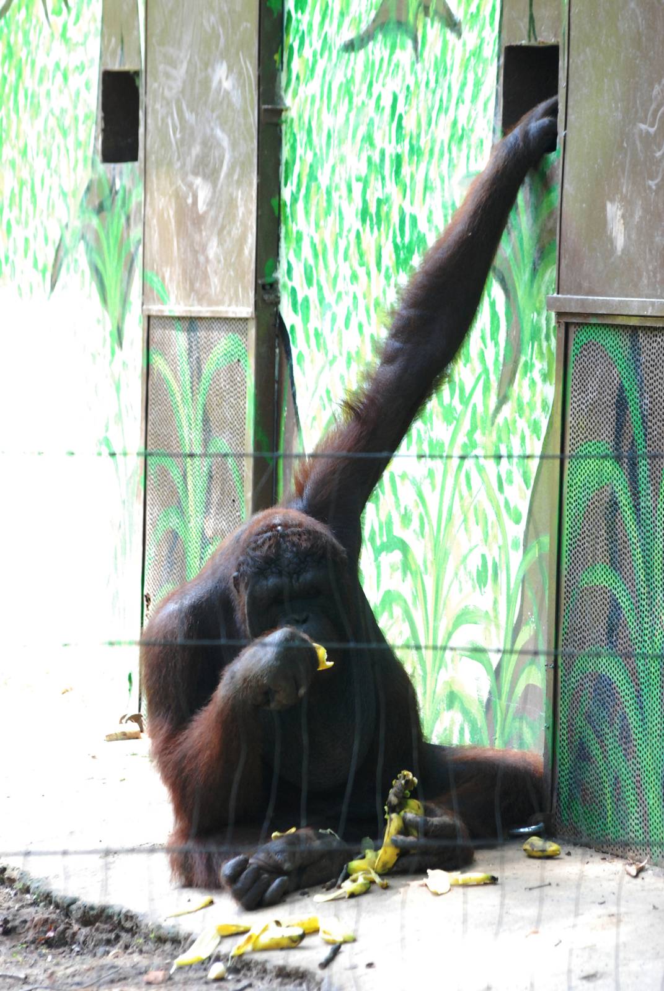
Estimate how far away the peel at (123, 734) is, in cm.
1360.0
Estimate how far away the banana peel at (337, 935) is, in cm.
1095.0
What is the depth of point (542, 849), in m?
11.482
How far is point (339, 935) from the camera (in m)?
10.933
